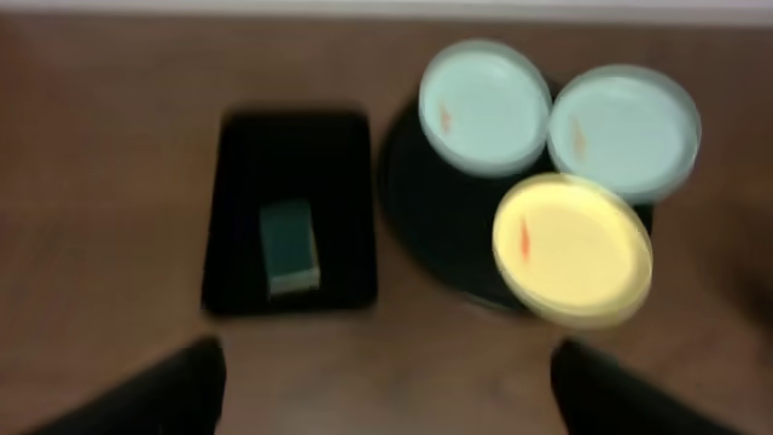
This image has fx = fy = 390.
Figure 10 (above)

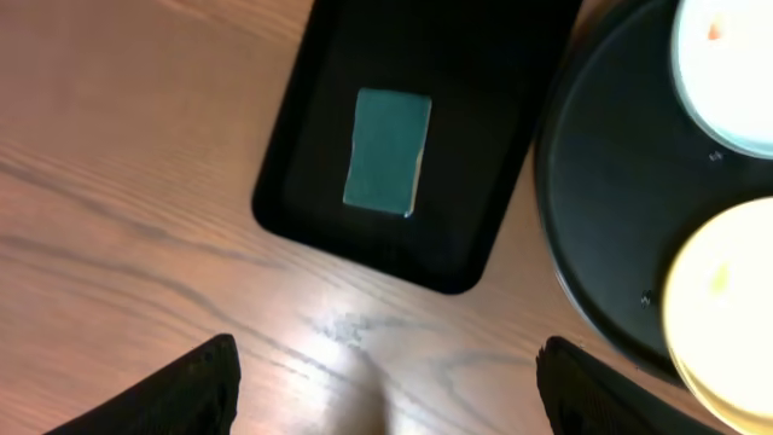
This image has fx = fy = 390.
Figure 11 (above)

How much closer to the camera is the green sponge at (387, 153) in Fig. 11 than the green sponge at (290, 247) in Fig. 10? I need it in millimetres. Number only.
161

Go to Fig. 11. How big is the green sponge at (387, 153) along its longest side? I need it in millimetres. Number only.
97

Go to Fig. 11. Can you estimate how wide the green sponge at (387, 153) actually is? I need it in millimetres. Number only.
58

